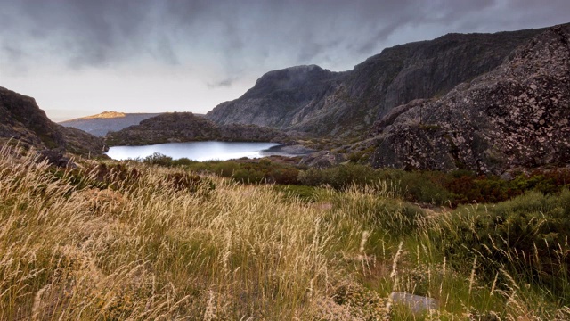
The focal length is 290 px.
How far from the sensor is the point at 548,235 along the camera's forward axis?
4.66 m

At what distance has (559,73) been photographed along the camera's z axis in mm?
17500

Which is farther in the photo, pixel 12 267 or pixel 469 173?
pixel 469 173

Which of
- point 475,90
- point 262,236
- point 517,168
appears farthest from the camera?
point 475,90

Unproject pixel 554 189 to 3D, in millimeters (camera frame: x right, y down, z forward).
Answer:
(9476, 1018, 10344)

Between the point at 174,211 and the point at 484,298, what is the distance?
552 centimetres

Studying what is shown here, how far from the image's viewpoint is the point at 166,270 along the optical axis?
13.3 feet

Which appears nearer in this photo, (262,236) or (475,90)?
(262,236)

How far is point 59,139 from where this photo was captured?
229 feet

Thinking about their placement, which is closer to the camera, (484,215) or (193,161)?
(484,215)

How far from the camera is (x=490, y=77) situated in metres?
21.6

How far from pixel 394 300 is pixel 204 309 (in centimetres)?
255

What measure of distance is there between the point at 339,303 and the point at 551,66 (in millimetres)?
22929

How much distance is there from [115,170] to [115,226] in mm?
7040

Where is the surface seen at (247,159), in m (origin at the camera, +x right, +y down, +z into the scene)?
(-6.48, -0.23, 50.31)

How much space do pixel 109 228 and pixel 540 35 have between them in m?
30.0

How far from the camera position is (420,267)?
5430 millimetres

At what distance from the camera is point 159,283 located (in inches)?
147

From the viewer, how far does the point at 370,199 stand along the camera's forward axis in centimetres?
984

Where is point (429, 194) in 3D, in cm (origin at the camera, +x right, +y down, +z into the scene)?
(601, 142, 1222)

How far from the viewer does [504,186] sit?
39.3 ft

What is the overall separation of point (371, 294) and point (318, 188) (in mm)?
10969

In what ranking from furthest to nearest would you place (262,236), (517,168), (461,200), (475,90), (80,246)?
1. (475,90)
2. (517,168)
3. (461,200)
4. (262,236)
5. (80,246)
